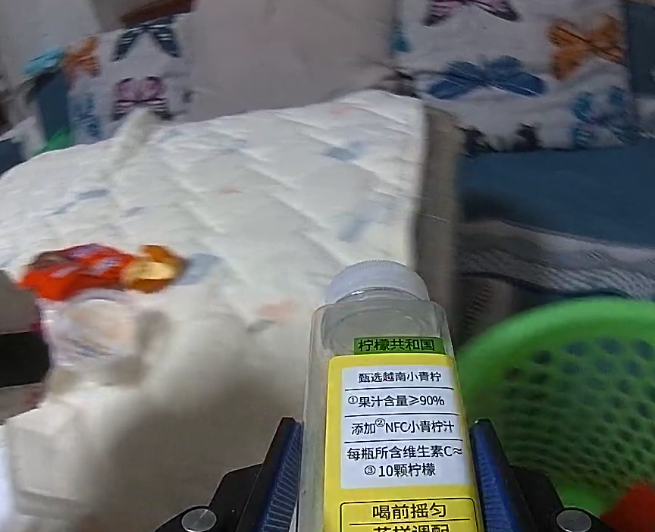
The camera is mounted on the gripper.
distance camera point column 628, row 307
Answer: 23.1 cm
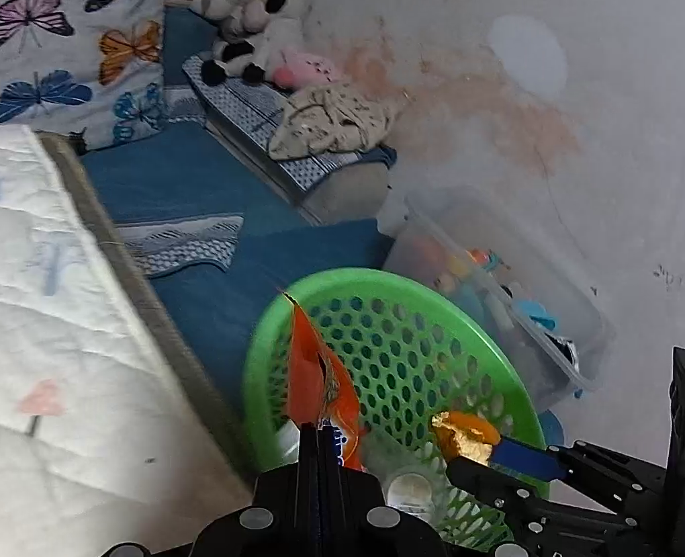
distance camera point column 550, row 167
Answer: 77.6 cm
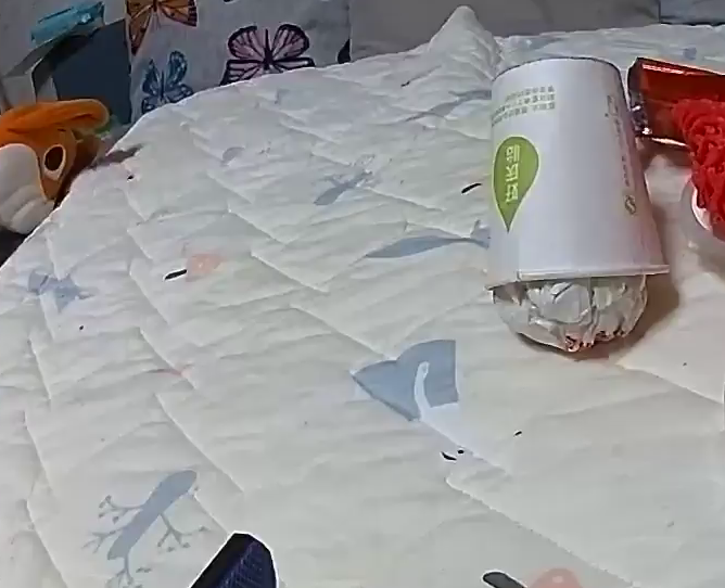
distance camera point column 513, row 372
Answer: 24.8 cm
